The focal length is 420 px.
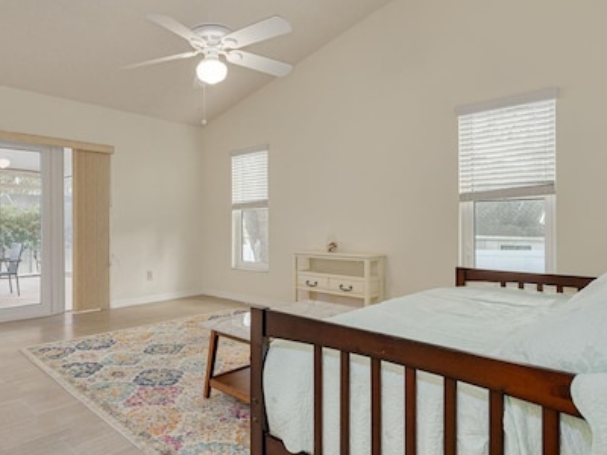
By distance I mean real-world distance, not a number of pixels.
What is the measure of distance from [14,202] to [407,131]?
165 inches

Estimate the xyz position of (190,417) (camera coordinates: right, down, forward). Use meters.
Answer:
(-0.64, 1.07, 2.28)

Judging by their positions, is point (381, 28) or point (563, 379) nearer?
point (563, 379)

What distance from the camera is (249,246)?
5.67 m

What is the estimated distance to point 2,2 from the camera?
294 cm

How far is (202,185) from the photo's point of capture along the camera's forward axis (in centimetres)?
607

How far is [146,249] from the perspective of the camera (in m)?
5.36

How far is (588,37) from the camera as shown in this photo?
3430 millimetres

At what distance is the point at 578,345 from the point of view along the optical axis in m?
1.08

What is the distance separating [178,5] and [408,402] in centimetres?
357

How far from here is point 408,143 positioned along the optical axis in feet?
13.8

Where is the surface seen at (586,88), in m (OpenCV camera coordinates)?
(2.00, -1.01, 3.44)

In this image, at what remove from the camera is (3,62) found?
3.60 metres

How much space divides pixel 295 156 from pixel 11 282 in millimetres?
3561

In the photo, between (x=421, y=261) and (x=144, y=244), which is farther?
(x=144, y=244)

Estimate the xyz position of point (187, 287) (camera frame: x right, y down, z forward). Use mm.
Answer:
(-1716, 874, 5898)

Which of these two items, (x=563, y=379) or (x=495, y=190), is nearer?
(x=563, y=379)

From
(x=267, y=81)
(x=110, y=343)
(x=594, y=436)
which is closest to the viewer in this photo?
(x=594, y=436)

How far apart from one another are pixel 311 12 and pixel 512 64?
1811 millimetres

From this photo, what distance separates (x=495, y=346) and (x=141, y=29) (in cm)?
372

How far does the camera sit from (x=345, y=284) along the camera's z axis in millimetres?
4353

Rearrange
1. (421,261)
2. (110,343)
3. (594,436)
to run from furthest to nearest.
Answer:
(421,261)
(110,343)
(594,436)

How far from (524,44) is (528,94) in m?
0.41
